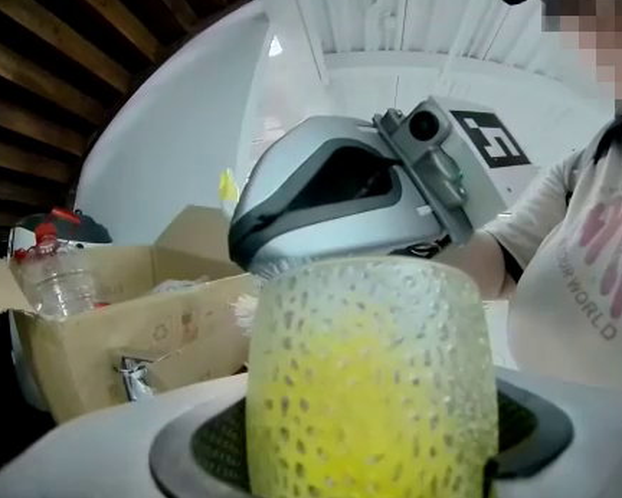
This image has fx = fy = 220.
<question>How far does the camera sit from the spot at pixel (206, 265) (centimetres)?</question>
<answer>Around 76.1 centimetres</answer>
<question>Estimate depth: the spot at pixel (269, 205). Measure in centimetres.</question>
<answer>Around 8.5 centimetres</answer>
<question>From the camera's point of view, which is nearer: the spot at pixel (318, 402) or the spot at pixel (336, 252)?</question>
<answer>The spot at pixel (318, 402)</answer>
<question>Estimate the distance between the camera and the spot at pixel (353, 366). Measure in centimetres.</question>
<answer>Around 6.0 centimetres</answer>
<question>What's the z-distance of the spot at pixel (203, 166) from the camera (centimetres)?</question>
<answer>Around 102.1 centimetres</answer>
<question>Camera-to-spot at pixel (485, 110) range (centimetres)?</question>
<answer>Around 11.5 centimetres</answer>
